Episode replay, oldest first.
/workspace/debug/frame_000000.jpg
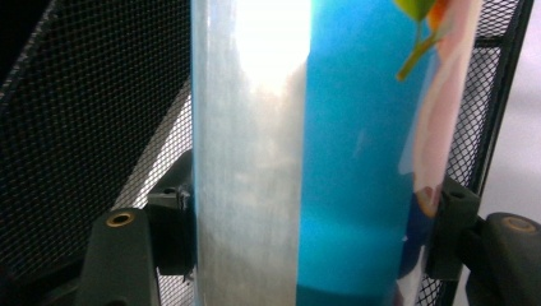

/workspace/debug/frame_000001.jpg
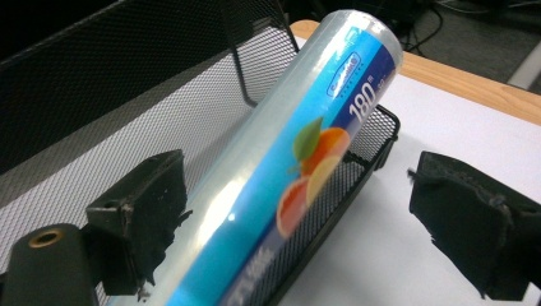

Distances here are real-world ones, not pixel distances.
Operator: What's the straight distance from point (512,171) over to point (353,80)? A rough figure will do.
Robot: 8 inches
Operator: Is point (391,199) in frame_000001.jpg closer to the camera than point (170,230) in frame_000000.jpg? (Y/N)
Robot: N
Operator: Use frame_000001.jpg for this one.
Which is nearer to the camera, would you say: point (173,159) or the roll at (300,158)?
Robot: point (173,159)
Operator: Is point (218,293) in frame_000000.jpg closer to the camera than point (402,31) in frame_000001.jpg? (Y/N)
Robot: Y
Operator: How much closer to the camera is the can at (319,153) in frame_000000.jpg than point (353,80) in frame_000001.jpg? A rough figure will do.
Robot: 4 inches
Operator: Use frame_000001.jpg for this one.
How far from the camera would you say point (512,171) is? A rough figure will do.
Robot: 10 inches
